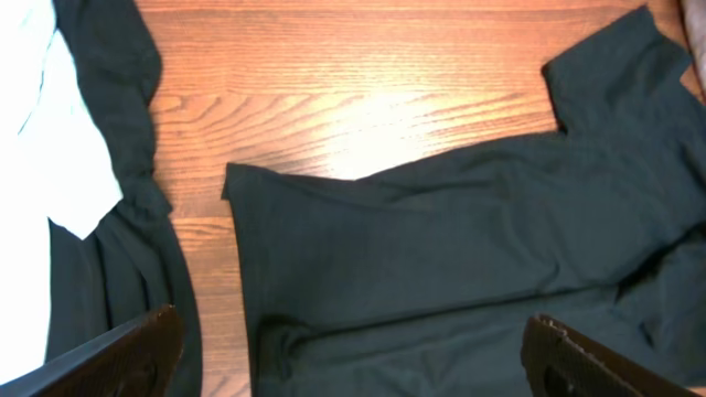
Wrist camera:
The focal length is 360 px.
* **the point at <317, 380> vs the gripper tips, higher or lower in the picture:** lower
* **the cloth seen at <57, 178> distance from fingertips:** 34 cm
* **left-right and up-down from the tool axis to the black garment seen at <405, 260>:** 6 cm to the right; 16 cm down
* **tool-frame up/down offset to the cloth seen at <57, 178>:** 5 cm down
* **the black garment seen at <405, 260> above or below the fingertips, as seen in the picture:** above
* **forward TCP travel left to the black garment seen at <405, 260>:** 25 cm
